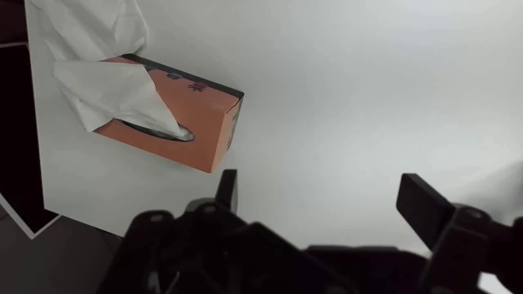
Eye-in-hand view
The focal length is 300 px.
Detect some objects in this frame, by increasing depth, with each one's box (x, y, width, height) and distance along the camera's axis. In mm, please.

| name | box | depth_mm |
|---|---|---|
| white tissue | [54, 61, 132, 75] | 435 |
| white tissue | [32, 0, 115, 61] | 565 |

